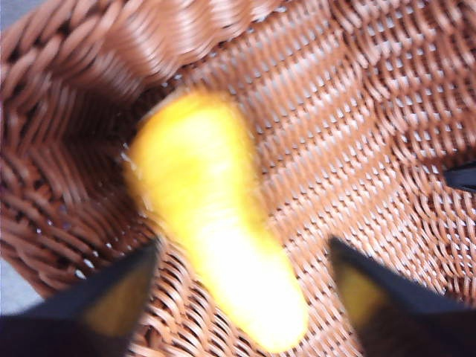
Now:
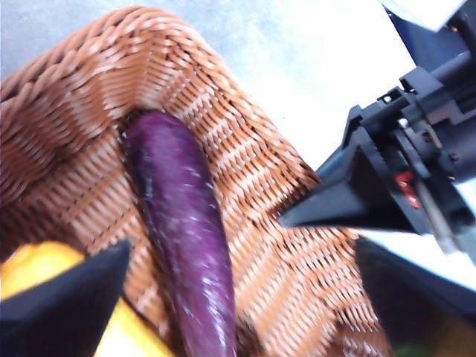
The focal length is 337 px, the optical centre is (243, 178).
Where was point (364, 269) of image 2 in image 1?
on the gripper
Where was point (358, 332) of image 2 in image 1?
on the gripper
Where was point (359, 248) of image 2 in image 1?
on the gripper
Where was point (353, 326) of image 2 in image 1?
on the gripper
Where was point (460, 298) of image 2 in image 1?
on the gripper
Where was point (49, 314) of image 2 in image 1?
on the gripper
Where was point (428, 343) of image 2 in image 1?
on the gripper
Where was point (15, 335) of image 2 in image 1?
on the gripper
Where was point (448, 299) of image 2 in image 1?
on the gripper
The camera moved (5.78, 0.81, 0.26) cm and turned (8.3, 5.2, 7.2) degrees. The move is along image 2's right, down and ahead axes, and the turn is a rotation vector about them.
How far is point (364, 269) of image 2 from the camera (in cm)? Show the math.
Same point in image 1: it moves with the camera, so can't triangulate
Estimated depth ≈ 10.9 cm
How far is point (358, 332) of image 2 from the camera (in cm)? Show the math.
Same point in image 1: it moves with the camera, so can't triangulate
Estimated depth ≈ 5.4 cm
